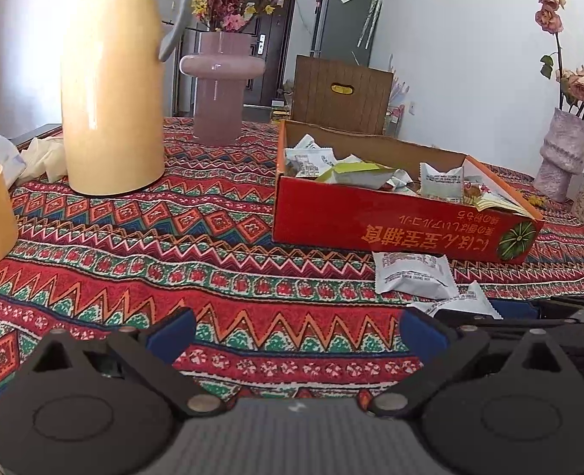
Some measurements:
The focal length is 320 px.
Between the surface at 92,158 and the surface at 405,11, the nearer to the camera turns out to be the surface at 92,158.
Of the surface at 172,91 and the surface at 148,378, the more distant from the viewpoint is the surface at 172,91.
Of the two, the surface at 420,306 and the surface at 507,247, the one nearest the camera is the surface at 420,306.
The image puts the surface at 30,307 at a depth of 18.2 centimetres.
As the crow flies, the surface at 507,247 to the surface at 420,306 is 16.9 centimetres.
